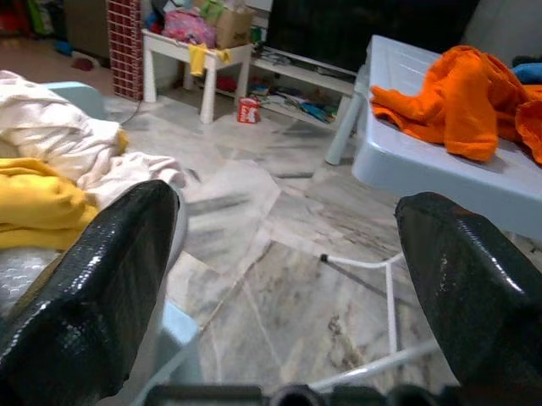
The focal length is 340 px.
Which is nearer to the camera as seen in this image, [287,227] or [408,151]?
[408,151]

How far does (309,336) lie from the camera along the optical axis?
101.4cm

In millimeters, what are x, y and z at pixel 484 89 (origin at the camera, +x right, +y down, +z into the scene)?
(214, -110, 339)

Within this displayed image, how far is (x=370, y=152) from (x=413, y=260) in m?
0.249

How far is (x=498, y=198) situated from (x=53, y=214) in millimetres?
421

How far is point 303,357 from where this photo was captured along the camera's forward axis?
95.6 cm

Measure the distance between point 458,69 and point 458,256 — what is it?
0.351m

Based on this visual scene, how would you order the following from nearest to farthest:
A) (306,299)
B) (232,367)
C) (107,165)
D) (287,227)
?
1. (107,165)
2. (232,367)
3. (306,299)
4. (287,227)

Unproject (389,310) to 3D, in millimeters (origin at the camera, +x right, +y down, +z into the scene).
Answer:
(336, 307, 956)

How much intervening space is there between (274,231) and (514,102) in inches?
40.35

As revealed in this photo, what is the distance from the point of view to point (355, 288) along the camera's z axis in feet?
3.938

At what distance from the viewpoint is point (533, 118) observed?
1.283 ft

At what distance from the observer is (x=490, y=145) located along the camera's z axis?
0.321 metres

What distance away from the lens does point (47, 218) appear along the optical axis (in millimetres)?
338

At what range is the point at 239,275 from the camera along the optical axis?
3.759 ft

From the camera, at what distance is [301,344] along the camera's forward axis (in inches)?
38.80

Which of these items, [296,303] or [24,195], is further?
[296,303]

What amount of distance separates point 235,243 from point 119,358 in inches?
47.43

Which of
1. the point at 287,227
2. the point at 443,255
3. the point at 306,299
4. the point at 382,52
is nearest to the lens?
the point at 443,255

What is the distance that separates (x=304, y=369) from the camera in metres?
0.929

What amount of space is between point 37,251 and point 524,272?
369 millimetres

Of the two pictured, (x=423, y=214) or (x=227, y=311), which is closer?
(x=423, y=214)

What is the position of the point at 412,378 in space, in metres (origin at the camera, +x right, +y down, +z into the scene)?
(0.404, 0.499, 0.963)
